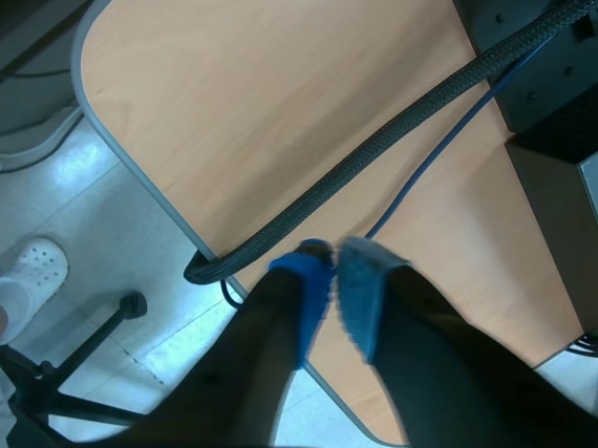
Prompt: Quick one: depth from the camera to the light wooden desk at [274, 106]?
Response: Roughly 286 millimetres.

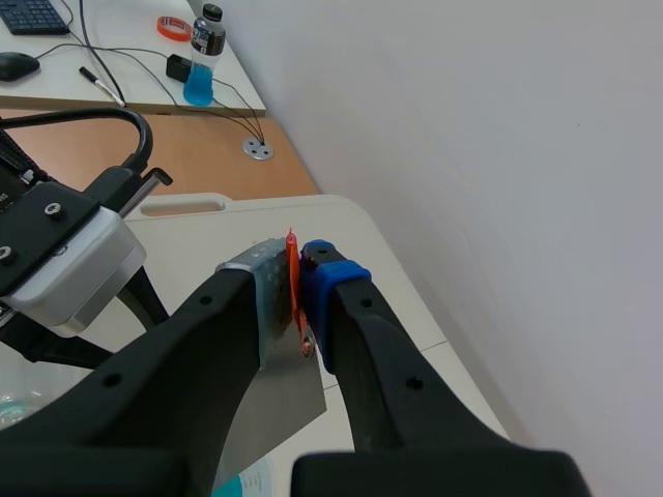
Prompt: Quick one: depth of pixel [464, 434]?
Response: Roughly 56 millimetres.

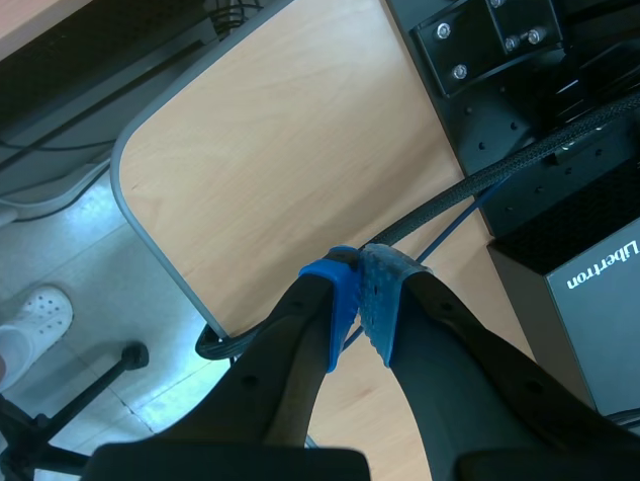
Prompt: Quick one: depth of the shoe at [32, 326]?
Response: Roughly 915 millimetres.

